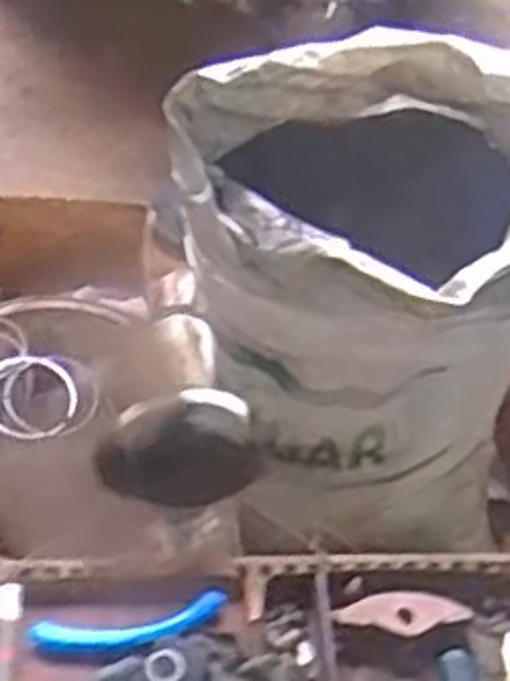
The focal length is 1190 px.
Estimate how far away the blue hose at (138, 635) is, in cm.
91.8
